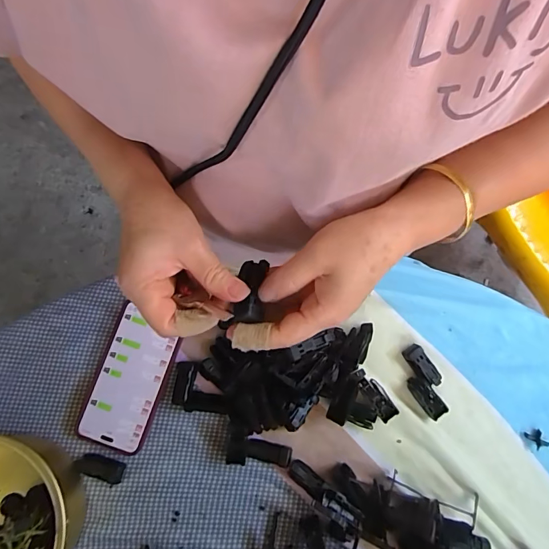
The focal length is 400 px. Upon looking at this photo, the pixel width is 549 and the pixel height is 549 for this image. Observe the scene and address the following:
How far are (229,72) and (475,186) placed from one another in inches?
7.22

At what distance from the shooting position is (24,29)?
0.659ft

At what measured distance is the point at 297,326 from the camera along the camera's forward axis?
257 mm

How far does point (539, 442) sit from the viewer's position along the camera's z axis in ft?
1.416

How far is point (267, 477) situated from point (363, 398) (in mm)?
135

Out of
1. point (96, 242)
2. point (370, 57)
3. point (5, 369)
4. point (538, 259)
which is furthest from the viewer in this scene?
point (96, 242)

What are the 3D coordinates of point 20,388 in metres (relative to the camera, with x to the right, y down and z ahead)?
(-0.297, 0.134, 0.463)

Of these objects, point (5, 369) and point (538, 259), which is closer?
point (5, 369)

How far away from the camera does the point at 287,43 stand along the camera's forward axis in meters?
0.170

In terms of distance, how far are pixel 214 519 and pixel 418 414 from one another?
0.812 ft

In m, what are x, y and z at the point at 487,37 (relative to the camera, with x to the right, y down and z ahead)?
(0.081, -0.091, 0.153)

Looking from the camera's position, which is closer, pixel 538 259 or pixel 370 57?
pixel 370 57

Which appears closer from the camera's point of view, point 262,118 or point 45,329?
point 262,118

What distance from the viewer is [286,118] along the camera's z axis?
19.9 cm

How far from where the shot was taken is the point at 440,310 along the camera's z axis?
18.28 inches

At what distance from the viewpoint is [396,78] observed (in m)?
0.163

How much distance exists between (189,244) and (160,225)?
0.022 metres

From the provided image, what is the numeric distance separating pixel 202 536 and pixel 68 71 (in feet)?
1.436

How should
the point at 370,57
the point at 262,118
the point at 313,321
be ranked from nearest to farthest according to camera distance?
the point at 370,57, the point at 262,118, the point at 313,321

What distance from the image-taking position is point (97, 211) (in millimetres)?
1362

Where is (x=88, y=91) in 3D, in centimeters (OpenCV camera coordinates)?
(-10.6, -10.4, 22.6)

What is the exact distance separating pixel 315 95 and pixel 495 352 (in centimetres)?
39.6

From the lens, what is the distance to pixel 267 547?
16.34 inches
